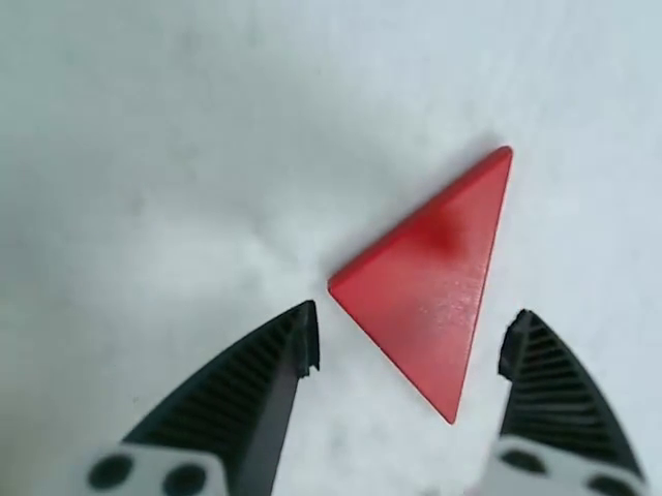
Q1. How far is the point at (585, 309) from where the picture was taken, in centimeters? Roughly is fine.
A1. 16

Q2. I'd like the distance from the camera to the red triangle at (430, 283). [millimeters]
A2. 151

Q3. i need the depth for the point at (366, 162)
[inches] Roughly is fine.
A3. 6

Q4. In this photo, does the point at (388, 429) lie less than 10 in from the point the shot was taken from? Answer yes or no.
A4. yes

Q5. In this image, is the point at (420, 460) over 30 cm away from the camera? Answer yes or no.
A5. no

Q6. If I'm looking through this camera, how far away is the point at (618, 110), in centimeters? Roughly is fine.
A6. 14

